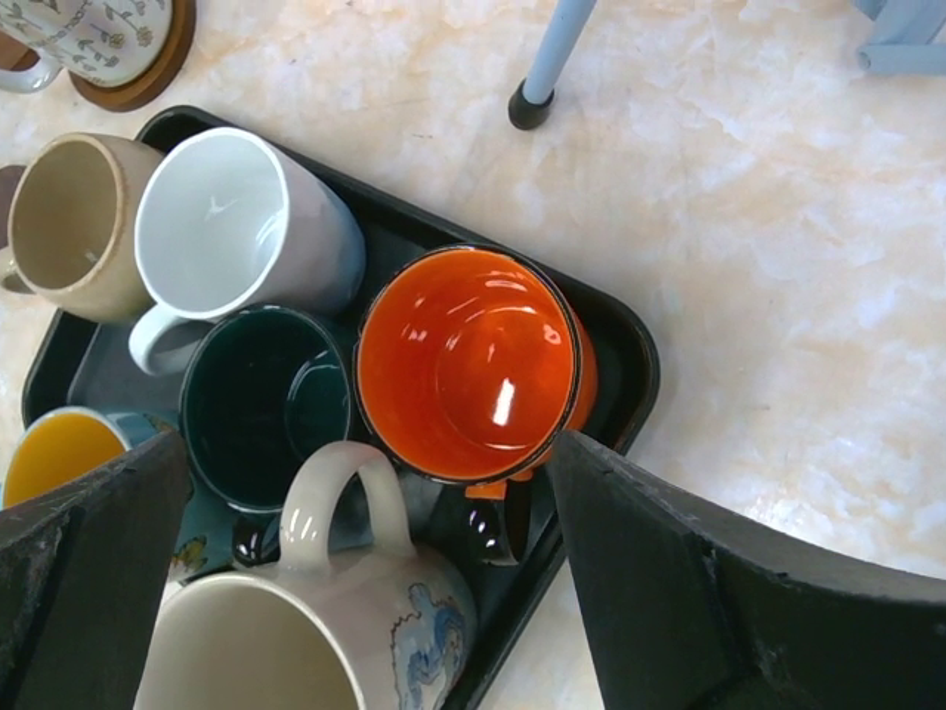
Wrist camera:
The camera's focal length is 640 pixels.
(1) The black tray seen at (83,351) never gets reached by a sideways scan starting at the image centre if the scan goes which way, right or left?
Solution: right
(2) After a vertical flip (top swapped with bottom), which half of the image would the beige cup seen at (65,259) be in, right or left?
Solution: left
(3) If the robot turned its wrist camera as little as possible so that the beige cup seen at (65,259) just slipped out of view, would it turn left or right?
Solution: right
